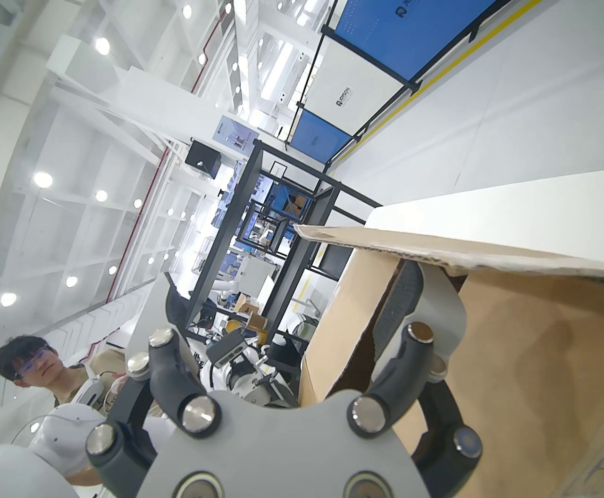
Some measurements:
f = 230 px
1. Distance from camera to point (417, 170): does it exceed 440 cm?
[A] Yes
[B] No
B
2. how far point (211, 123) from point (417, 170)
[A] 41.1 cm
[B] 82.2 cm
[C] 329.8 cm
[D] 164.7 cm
C
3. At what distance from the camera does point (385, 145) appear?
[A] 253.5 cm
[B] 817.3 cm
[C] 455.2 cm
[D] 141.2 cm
A
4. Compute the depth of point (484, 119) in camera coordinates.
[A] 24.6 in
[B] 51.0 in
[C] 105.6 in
B
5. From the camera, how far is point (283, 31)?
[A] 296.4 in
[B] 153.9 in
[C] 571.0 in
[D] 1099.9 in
B
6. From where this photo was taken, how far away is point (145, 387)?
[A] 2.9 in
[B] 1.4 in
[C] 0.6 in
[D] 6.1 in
A
